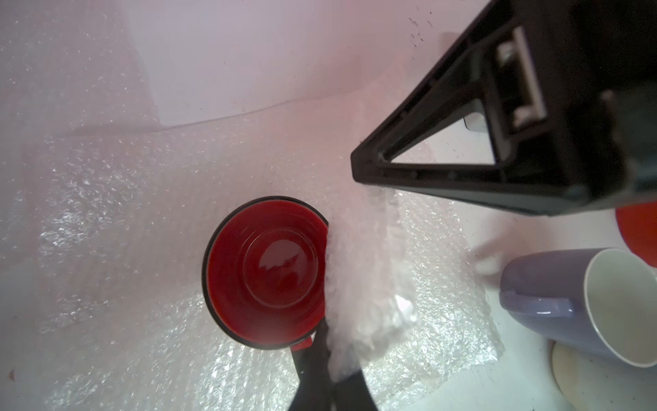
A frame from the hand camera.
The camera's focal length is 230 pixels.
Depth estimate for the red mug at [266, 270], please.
223 millimeters.
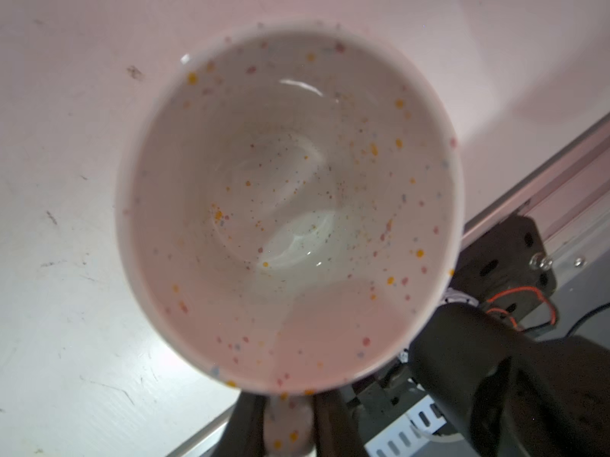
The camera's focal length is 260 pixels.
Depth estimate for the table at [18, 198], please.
128 millimeters.
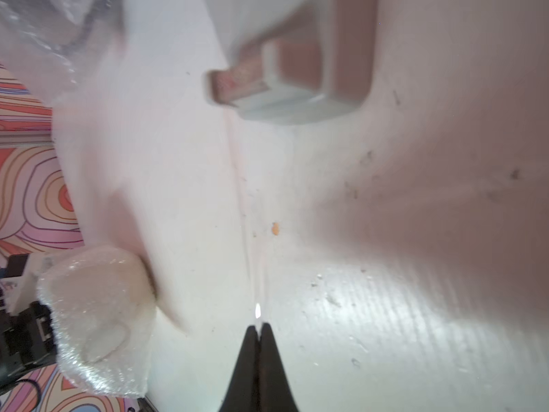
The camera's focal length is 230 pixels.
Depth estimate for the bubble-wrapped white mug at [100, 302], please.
251 millimeters.
